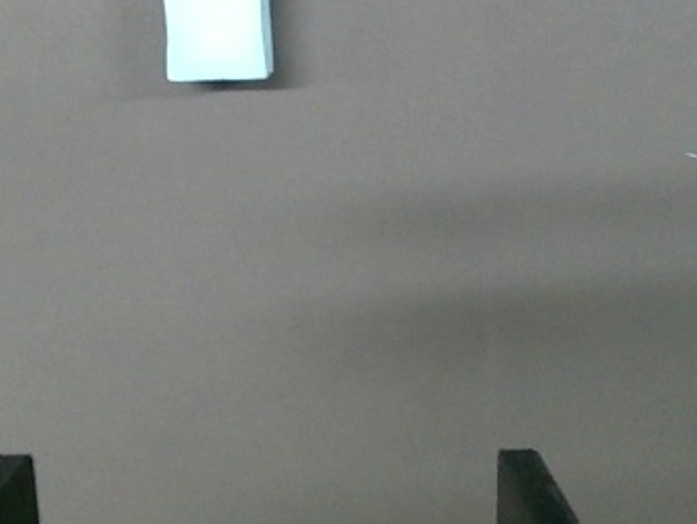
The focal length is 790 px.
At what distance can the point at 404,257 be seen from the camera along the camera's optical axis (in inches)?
21.55

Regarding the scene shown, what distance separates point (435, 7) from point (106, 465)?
0.402 m

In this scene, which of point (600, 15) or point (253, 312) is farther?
point (253, 312)

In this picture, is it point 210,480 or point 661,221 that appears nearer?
point 661,221

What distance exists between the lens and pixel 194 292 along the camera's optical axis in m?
0.551

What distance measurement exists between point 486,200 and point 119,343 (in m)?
0.275

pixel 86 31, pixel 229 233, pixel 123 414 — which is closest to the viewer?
pixel 86 31

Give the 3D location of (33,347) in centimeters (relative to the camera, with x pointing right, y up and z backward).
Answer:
(-22.5, -6.1, -56.0)

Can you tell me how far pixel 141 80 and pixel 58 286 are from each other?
0.157 m

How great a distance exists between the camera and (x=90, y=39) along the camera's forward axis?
49.9 centimetres

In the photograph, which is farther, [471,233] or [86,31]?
[471,233]

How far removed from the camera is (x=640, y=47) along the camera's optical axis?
0.509m

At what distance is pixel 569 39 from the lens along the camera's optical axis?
506 millimetres

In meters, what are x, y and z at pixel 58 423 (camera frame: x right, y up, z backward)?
(-0.213, -0.117, -0.578)

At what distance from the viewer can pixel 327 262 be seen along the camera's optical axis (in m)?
0.547

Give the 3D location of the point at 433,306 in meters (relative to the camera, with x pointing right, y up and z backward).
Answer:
(0.058, -0.030, -0.558)

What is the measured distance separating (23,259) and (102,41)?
0.531 feet

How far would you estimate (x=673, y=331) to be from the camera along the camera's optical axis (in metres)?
0.568

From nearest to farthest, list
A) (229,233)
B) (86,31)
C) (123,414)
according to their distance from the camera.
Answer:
(86,31) → (229,233) → (123,414)

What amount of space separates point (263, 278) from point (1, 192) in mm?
188

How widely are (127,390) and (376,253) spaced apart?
205mm

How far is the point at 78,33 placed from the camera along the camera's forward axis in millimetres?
497

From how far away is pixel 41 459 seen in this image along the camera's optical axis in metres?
0.587
